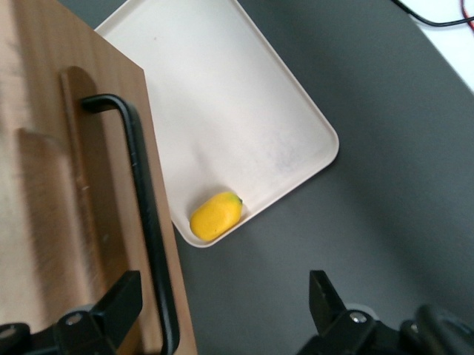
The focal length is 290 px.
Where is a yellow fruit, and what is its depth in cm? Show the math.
Location: (216, 216)
Edges: (194, 233), (239, 199)
Span in the image = sqrt((239 - 194)**2 + (233 - 199)**2) = 56 px
Physical span ~ 7.7 cm
Distance = focal length * physical span / span in the image = 290 * 7.7 / 56 = 39.9 cm
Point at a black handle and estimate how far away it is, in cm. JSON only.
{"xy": [96, 103], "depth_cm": 17.6}
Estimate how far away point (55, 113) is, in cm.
15.2
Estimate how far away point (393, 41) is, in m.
0.380
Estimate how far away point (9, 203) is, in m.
0.131
